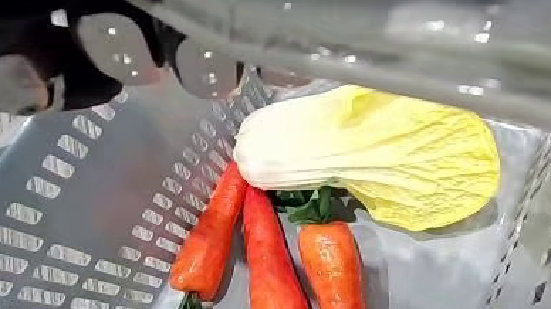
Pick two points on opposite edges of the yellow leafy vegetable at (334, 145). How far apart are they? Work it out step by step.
Physical size ≈ 17.0 cm
Edges: (241, 124), (497, 183)
Size in pixels = √((497 - 241)² + (183 - 124)²) = 263 px
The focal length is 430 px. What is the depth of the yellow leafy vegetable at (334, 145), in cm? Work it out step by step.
Depth = focal length · physical size / size in pixels = 430 · 17.0 / 263 = 27.8 cm
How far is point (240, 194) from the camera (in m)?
0.352
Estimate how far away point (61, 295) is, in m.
0.282
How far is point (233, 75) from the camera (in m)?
0.085
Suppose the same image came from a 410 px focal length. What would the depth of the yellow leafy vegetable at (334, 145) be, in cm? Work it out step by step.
Depth = focal length · physical size / size in pixels = 410 · 17.0 / 263 = 26.5 cm
